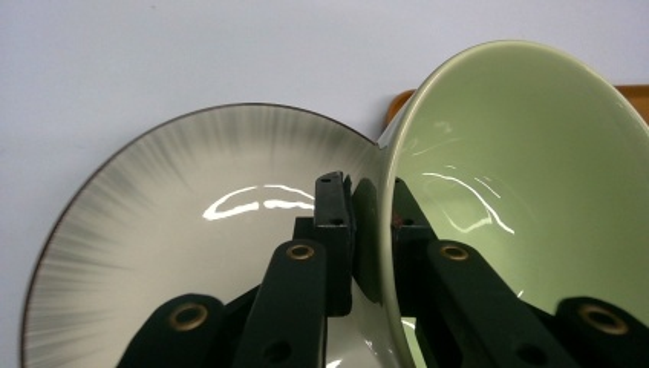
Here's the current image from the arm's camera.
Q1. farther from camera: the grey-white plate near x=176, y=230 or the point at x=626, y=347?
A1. grey-white plate near x=176, y=230

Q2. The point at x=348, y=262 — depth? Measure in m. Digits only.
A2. 0.080

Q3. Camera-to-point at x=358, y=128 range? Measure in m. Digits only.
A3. 0.222

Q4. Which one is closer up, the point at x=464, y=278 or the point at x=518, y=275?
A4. point at x=464, y=278

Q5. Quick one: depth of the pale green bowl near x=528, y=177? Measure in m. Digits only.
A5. 0.168

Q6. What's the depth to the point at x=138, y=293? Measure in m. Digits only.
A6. 0.148

